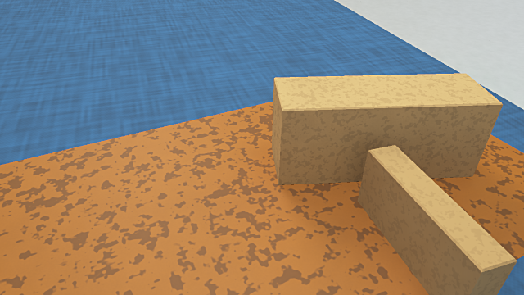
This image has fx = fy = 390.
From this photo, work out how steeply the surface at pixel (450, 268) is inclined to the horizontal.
around 90 degrees
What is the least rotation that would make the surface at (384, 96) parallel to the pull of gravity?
around 90 degrees
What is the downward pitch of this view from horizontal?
around 35 degrees
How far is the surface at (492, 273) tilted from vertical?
around 1 degree
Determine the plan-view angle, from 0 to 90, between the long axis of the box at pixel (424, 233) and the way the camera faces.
around 19 degrees
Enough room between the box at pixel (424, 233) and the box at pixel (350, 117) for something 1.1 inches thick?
nope
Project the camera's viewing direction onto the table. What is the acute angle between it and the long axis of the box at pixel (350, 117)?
around 85 degrees
